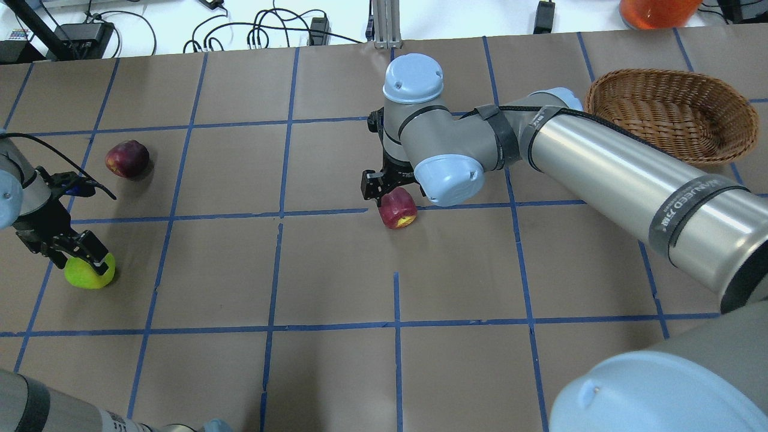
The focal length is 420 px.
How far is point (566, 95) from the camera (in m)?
0.51
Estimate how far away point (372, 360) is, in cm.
76.1
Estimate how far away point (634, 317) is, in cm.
76.9
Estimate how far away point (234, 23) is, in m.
1.24
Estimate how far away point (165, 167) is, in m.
0.96
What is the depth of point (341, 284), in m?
0.83
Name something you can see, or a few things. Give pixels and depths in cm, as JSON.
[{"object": "aluminium frame post", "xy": [386, 13], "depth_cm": 97.4}, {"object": "black power adapter", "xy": [544, 18], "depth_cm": 115.6}]
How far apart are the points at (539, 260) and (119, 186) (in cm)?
92.5
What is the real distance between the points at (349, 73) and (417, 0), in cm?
39.4
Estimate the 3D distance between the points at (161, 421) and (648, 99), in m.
1.19
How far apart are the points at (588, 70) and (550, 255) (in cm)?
48.7
